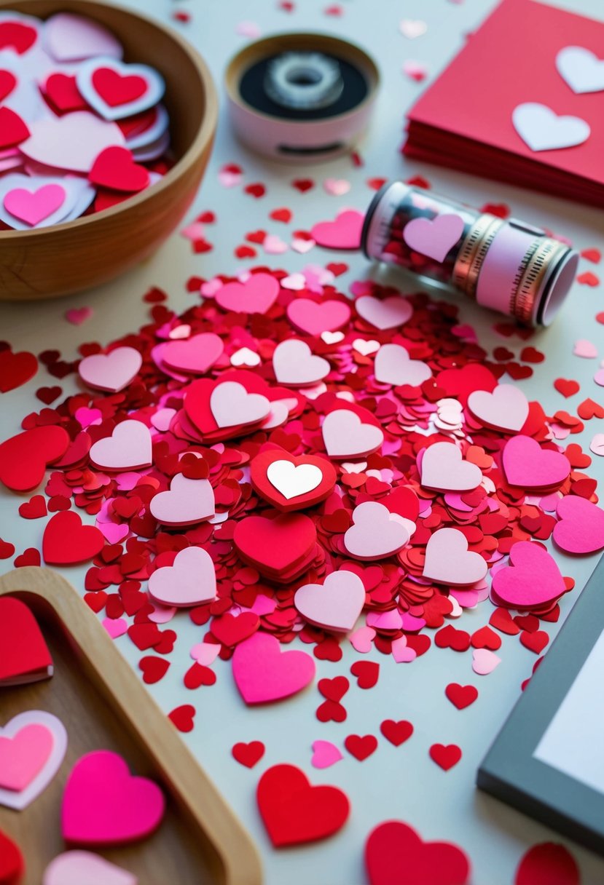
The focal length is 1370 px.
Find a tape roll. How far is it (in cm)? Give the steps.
Position in the image: (301, 94)
Edge pixels: (229, 100), (375, 91)
Apparent size = sqrt((375 - 229)^2 + (100 - 91)^2) = 146 px
True size: about 7.2 cm
Distance from the camera = focal length * true size / apparent size = 1370 * 7.2 / 146 = 67.6 cm
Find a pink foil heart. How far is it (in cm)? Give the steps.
Position in the image: (269, 670)
Edge pixels: (233, 664), (313, 676)
Apparent size = sqrt((313 - 233)^2 + (676 - 664)^2) = 81 px
True size: about 2.9 cm
Distance from the camera = focal length * true size / apparent size = 1370 * 2.9 / 81 = 49.0 cm
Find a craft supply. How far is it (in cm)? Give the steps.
Position in the image: (471, 252)
Edge pixels: (369, 212), (568, 290)
Apparent size = sqrt((568 - 369)^2 + (290 - 212)^2) = 214 px
True size: about 9.2 cm
Distance from the camera = focal length * true size / apparent size = 1370 * 9.2 / 214 = 58.9 cm
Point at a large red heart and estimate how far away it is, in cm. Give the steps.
Position in the image: (299, 807)
Edge pixels: (256, 790), (343, 824)
Apparent size = sqrt((343 - 256)^2 + (824 - 790)^2) = 93 px
True size: about 3.2 cm
Distance from the camera = focal length * true size / apparent size = 1370 * 3.2 / 93 = 47.1 cm
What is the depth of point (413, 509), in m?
0.529
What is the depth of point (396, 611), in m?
0.505
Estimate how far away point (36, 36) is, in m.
0.623
